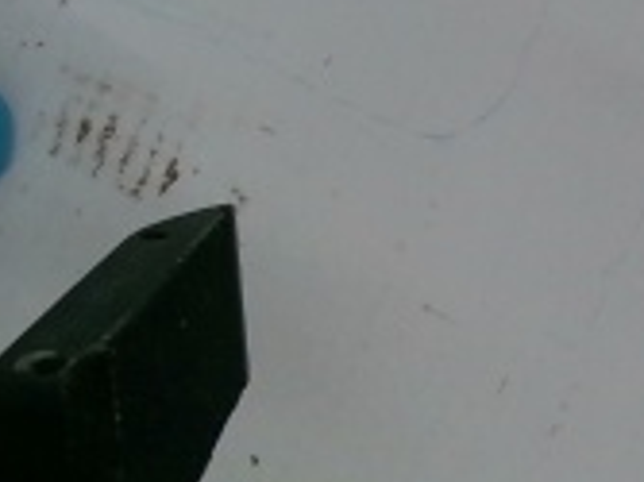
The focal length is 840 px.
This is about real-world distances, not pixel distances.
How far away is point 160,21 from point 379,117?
0.107m

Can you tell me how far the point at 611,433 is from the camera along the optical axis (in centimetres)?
32.7

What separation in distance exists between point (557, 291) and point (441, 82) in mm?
99

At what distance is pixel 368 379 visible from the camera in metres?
0.353

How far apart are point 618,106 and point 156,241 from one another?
27.6cm

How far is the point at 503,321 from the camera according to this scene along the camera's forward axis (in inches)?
13.33

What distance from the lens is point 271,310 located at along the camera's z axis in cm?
36.4

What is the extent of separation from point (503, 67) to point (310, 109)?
0.274 ft

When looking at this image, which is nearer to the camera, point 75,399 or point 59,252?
point 75,399

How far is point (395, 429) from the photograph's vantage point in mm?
350

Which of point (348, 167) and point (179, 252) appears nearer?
point (179, 252)

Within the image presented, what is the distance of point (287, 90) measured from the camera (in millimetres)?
363

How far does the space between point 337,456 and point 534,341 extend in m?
0.095

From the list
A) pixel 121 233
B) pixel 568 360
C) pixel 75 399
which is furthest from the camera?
pixel 121 233

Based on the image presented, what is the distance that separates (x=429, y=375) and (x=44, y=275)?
17.4 cm

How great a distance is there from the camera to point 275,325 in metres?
0.363

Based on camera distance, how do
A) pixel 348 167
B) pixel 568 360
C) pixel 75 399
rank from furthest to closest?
1. pixel 348 167
2. pixel 568 360
3. pixel 75 399

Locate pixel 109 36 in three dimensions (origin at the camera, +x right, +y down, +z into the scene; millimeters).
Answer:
(-91, -90, 384)

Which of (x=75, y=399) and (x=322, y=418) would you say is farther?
(x=322, y=418)

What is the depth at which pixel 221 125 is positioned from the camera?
37.0cm

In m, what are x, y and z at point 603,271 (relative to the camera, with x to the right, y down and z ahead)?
(0.115, 0.013, 0.328)

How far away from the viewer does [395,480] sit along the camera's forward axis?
35.0 cm

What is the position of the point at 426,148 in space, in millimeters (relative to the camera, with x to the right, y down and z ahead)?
(44, -39, 348)
